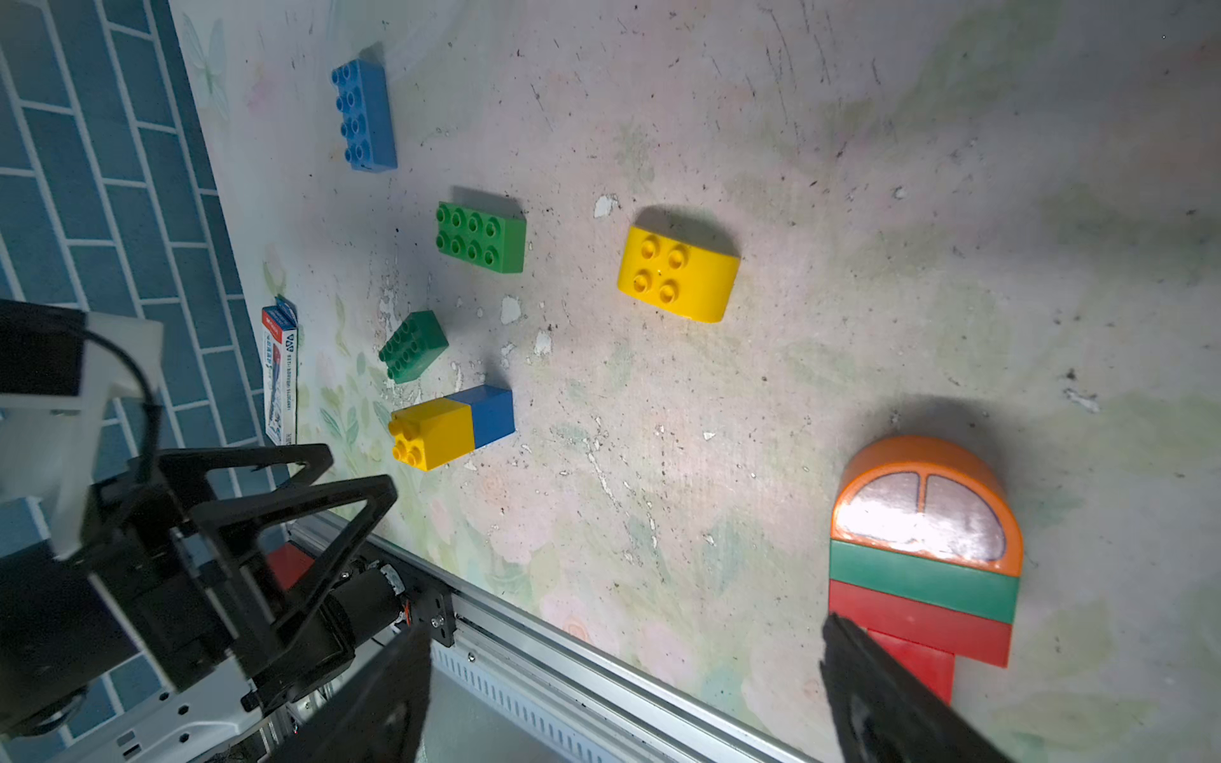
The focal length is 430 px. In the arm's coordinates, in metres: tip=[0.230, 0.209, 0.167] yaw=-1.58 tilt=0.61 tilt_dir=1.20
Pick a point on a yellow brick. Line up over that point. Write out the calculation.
Yellow brick: pixel (671, 274)
Where the gripper would land: (785, 430)
Offset right in the image ≈ -0.057 m
Offset up in the image ≈ 0.071 m
Image right, in the arm's axes = (cos(yaw), sin(yaw)) = (cos(-1.58), sin(-1.58)) = (-0.009, -1.000)
Image up, in the arm's axes = (-sin(yaw), cos(yaw)) = (1.000, -0.009)
Move = offset right · image right + offset up · image up = -0.057 · (-0.009, -1.000) + 0.071 · (1.000, -0.009) = (0.072, 0.056) m
Goal = tip + move = (0.230, 0.209) + (0.072, 0.056) = (0.302, 0.265) m
Length of the move = √(0.072² + 0.056²) = 0.091 m
Already lined up (within 0.02 m)? 0.091 ≥ 0.02, so no
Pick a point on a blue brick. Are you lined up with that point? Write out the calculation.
Blue brick: pixel (362, 102)
Where the gripper would land: (785, 430)
Offset right in the image ≈ -0.309 m
Offset up in the image ≈ 0.184 m
Image right, in the arm's axes = (cos(yaw), sin(yaw)) = (cos(-1.58), sin(-1.58)) = (-0.009, -1.000)
Image up, in the arm's axes = (-sin(yaw), cos(yaw)) = (1.000, -0.009)
Move = offset right · image right + offset up · image up = -0.309 · (-0.009, -1.000) + 0.184 · (1.000, -0.009) = (0.187, 0.307) m
Goal = tip + move = (0.230, 0.209) + (0.187, 0.307) = (0.417, 0.516) m
Length of the move = √(0.187² + 0.307²) = 0.359 m
Lined up (within 0.02 m)? 0.359 ≥ 0.02, so no
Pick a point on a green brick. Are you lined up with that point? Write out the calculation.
Green brick: pixel (477, 236)
Where the gripper would land: (785, 430)
Offset right in the image ≈ -0.196 m
Offset up in the image ≈ 0.093 m
Image right, in the arm's axes = (cos(yaw), sin(yaw)) = (cos(-1.58), sin(-1.58)) = (-0.009, -1.000)
Image up, in the arm's axes = (-sin(yaw), cos(yaw)) = (1.000, -0.009)
Move = offset right · image right + offset up · image up = -0.196 · (-0.009, -1.000) + 0.093 · (1.000, -0.009) = (0.095, 0.195) m
Goal = tip + move = (0.230, 0.209) + (0.095, 0.195) = (0.325, 0.404) m
Length of the move = √(0.095² + 0.195²) = 0.217 m
Lined up (within 0.02 m)? 0.217 ≥ 0.02, so no
